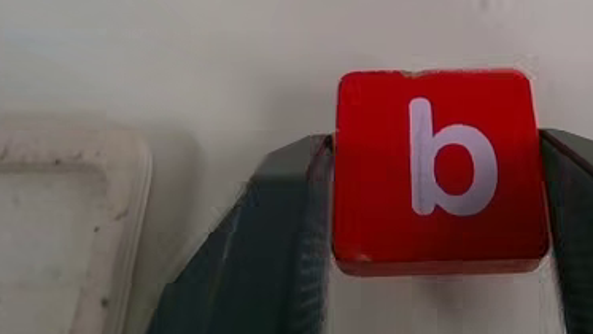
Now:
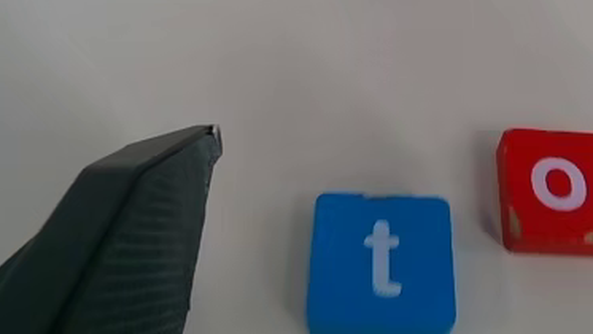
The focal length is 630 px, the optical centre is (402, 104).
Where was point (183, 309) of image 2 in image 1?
on the gripper
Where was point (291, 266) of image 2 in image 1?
out of view
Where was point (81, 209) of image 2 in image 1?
on the gripper
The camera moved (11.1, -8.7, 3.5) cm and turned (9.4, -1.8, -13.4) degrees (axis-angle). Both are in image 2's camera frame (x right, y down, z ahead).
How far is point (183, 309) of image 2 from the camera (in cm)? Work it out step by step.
Match in image 1: it moves with the camera, so can't triangulate
Depth by eye ≈ 8.6 cm
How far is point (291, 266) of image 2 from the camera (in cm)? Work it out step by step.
Match in image 1: out of view, so can't triangulate
Depth by eye ≈ 14.6 cm
